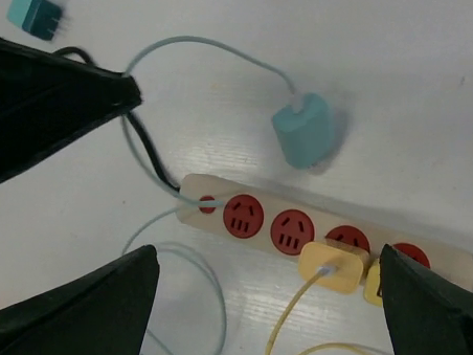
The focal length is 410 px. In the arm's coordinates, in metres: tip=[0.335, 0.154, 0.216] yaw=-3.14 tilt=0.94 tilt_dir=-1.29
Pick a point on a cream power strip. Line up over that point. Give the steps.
Cream power strip: at (274, 223)
Where the gripper would land: (359, 233)
Gap right in the image ≈ -0.068 m
Gap up in the image ≈ 0.007 m
Image right, in the arm's axes = (cos(yaw), sin(yaw)) = (cos(-3.14), sin(-3.14)) = (-1.000, -0.002)
Image up, in the arm's axes = (-sin(yaw), cos(yaw)) = (0.002, -1.000)
Move = gap right · image right + gap up · image up = -0.068 · (-1.000, -0.002) + 0.007 · (0.002, -1.000) = (0.068, -0.007) m
Target = tip + move = (0.335, 0.154) + (0.068, -0.007) = (0.403, 0.147) m
Length of the move = √(0.068² + (-0.007)²) = 0.068 m
Lined up before moving (within 0.02 m)? 0.068 ≥ 0.02, so no
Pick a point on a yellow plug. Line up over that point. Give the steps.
Yellow plug: at (348, 259)
Where the gripper would land: (359, 233)
Gap right in the image ≈ 0.003 m
Gap up in the image ≈ -0.014 m
Image right, in the arm's axes = (cos(yaw), sin(yaw)) = (cos(-3.14), sin(-3.14)) = (-1.000, -0.002)
Image up, in the arm's axes = (-sin(yaw), cos(yaw)) = (0.002, -1.000)
Move = gap right · image right + gap up · image up = 0.003 · (-1.000, -0.002) + (-0.014) · (0.002, -1.000) = (-0.003, 0.014) m
Target = tip + move = (0.335, 0.154) + (-0.003, 0.014) = (0.332, 0.168) m
Length of the move = √((-0.003)² + 0.014²) = 0.014 m
Lined up before moving (within 0.02 m)? 0.014 < 0.02, so yes
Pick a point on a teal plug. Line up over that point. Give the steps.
Teal plug: at (307, 131)
Where the gripper would land: (359, 233)
Gap right in the image ≈ -0.037 m
Gap up in the image ≈ 0.078 m
Image right, in the arm's axes = (cos(yaw), sin(yaw)) = (cos(-3.14), sin(-3.14)) = (-1.000, -0.002)
Image up, in the arm's axes = (-sin(yaw), cos(yaw)) = (0.002, -1.000)
Move = gap right · image right + gap up · image up = -0.037 · (-1.000, -0.002) + 0.078 · (0.002, -1.000) = (0.037, -0.078) m
Target = tip + move = (0.335, 0.154) + (0.037, -0.078) = (0.372, 0.076) m
Length of the move = √(0.037² + (-0.078)²) = 0.086 m
Lined up before moving (within 0.02 m)? 0.086 ≥ 0.02, so no
